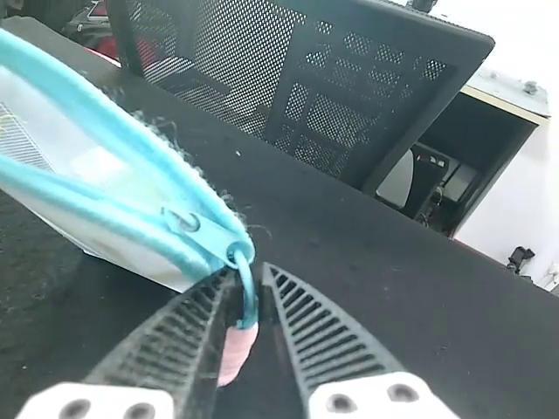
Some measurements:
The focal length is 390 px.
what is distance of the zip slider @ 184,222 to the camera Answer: From where the picture was taken, the zip slider @ 184,222 is about 0.136 m away.
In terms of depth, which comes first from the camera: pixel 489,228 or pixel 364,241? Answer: Between pixel 489,228 and pixel 364,241, the one closer to the camera is pixel 364,241.
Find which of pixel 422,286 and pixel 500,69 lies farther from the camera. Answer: Looking at pixel 422,286 and pixel 500,69, the one further back is pixel 500,69.
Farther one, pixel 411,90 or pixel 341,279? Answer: Of pixel 411,90 and pixel 341,279, the one sitting further away is pixel 411,90.
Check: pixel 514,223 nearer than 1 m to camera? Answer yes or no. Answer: no
